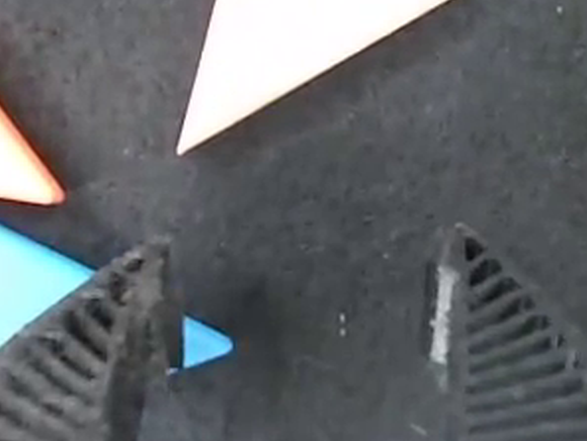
<question>How far back from the lens is pixel <119, 103>? Tell me briefly.</question>
<answer>Estimated at 5.1 inches.</answer>
<question>Given 3 inches, is pixel <487, 107> nearer the camera than that? (yes/no)</question>
<answer>No.</answer>
<question>What is the direct line distance between pixel <586, 289> and pixel <384, 299>? Tell me briefly.</question>
<answer>Around 1.2 inches.</answer>
<question>Depth estimate for pixel <384, 299>, please. Answer in a sentence.</question>
<answer>It's 5.4 inches away.</answer>
